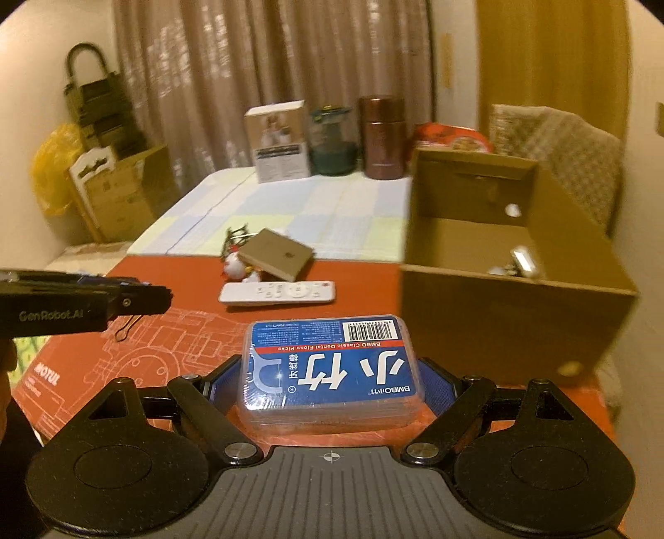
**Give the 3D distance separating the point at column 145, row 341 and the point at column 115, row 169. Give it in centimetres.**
112.6 cm.

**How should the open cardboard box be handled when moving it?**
Keep it upright and support it from underneath so that nothing inside falls out.

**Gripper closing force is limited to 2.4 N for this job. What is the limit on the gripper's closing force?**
2.4 N

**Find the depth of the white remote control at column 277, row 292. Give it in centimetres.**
39.1 cm.

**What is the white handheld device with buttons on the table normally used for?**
It is used to control a television or similar device from a distance.

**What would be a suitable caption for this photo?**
A gripper holds a clear plastic pack with a blue label over a cluttered table.

